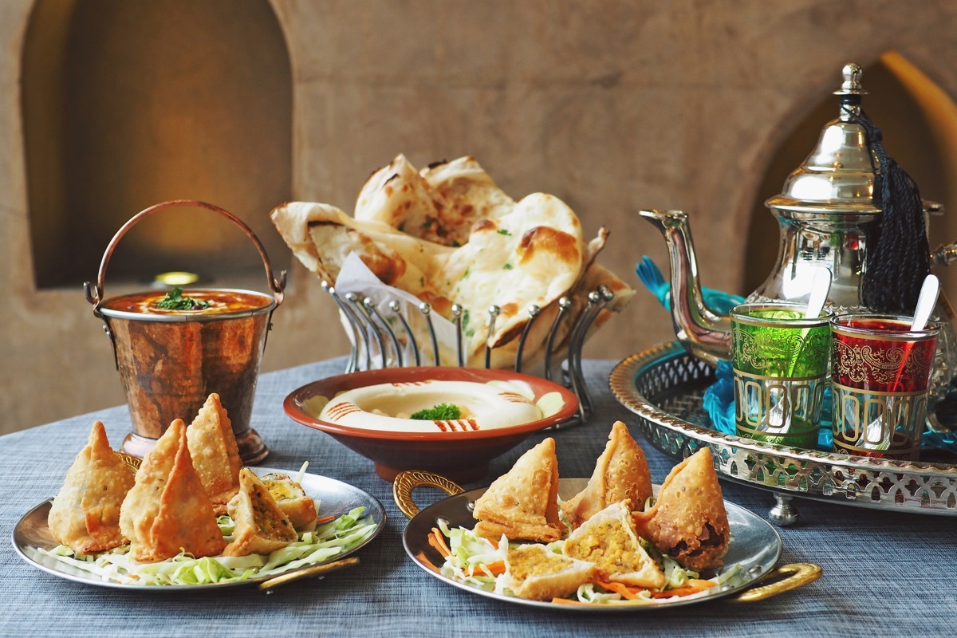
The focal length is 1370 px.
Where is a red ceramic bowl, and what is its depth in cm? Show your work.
Location: (427, 444)
Edges: (286, 412), (573, 418)
Span in pixels = √((573 − 286)² + (418 − 412)²) = 287 px
Actual span ≈ 17.0 cm
Distance from the camera = focal length × actual span / span in pixels = 1370 × 17.0 / 287 = 81.1 cm
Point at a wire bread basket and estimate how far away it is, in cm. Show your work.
Location: (422, 340)
Edges: (344, 326), (583, 346)
Span in pixels = √((583 − 344)² + (346 − 326)²) = 240 px
Actual span ≈ 17.6 cm
Distance from the camera = focal length × actual span / span in pixels = 1370 × 17.6 / 240 = 100.5 cm
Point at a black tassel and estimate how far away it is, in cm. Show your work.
Location: (894, 234)
Edges: (865, 113), (899, 312)
Span in pixels = √((899 − 865)² + (312 − 113)²) = 202 px
Actual span ≈ 12.6 cm
Distance from the camera = focal length × actual span / span in pixels = 1370 × 12.6 / 202 = 85.5 cm
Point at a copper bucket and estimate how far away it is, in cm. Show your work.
Location: (188, 349)
Edges: (166, 202), (244, 462)
Span in pixels = √((244 − 166)² + (462 − 202)²) = 271 px
Actual span ≈ 17.1 cm
Distance from the camera = focal length × actual span / span in pixels = 1370 × 17.1 / 271 = 86.4 cm
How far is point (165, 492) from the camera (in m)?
0.689
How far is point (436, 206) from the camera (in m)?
1.088
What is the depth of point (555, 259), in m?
0.981
